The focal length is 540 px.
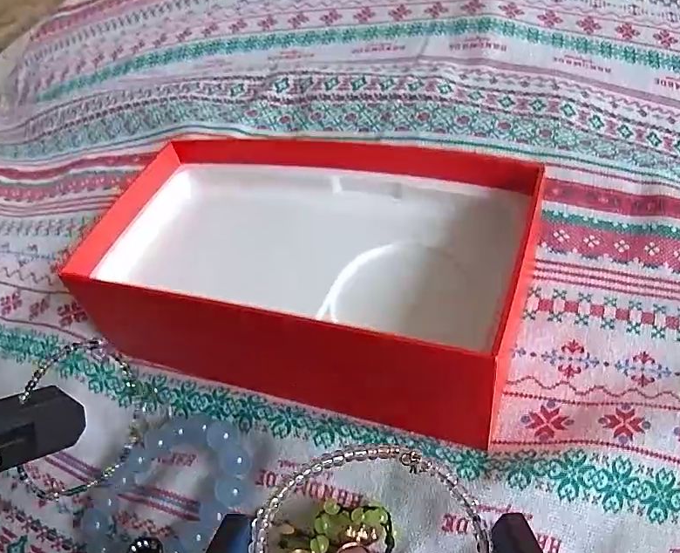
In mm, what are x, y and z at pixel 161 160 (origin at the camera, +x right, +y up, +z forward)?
(-89, 61, 256)

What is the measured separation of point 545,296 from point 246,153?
0.497 feet

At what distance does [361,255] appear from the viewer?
20.7cm

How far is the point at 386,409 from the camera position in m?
0.180

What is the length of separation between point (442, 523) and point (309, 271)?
0.344ft

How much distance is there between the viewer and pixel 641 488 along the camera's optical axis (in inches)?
5.84

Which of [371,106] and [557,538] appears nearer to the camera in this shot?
[557,538]

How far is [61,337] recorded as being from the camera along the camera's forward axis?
0.243 metres

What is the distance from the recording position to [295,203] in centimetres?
23.3

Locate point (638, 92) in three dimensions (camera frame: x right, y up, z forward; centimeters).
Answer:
(19.0, 13.2, 30.1)

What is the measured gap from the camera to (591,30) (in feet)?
1.105

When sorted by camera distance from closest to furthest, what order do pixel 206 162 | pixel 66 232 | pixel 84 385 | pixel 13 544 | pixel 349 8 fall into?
1. pixel 13 544
2. pixel 84 385
3. pixel 206 162
4. pixel 66 232
5. pixel 349 8

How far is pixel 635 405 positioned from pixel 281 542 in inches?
5.45

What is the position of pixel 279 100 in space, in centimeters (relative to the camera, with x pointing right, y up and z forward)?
(-4.1, 11.8, 34.1)

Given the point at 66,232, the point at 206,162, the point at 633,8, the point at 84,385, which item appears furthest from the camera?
the point at 633,8

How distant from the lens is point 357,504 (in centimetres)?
17.4

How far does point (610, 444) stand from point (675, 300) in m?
0.086

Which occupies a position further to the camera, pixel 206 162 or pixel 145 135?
pixel 145 135

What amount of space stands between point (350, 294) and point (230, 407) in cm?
6.7

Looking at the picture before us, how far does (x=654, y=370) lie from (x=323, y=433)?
5.20 inches

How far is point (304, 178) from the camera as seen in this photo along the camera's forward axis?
238 mm

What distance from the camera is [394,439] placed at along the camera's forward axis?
180 millimetres

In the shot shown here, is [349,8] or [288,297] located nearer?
[288,297]
